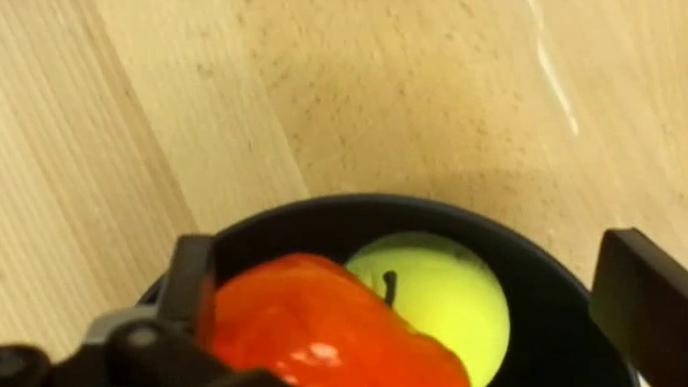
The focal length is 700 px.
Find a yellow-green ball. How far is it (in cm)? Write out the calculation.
Location: (446, 292)
Edges: (386, 236), (504, 352)
Size in pixels = sqrt((504 - 386)^2 + (352 - 236)^2) = 165 px
Actual size ≈ 6.0 cm
Depth = focal length * actual size / size in pixels = 700 * 6.0 / 165 = 25.5 cm
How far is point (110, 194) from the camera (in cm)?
27.5
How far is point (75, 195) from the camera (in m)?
0.275
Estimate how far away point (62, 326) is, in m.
0.286
